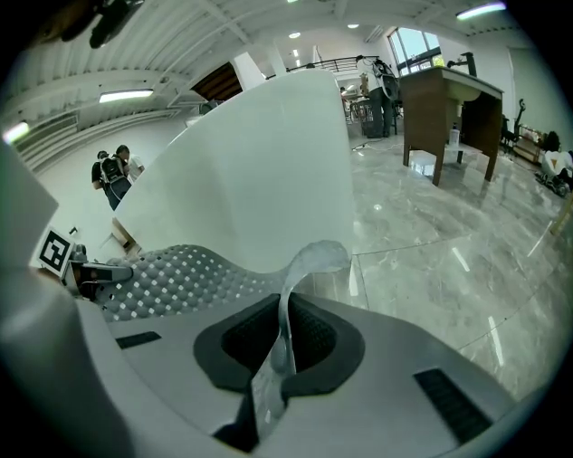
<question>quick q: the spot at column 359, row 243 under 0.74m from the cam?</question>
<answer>Yes</answer>
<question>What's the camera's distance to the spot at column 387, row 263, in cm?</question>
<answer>42.4cm</answer>
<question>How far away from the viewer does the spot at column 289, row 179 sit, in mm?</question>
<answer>289mm</answer>
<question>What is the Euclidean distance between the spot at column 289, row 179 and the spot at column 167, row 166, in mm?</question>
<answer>346mm</answer>
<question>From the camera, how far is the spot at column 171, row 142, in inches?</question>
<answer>9.5in</answer>
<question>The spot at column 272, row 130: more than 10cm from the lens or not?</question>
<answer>Yes</answer>
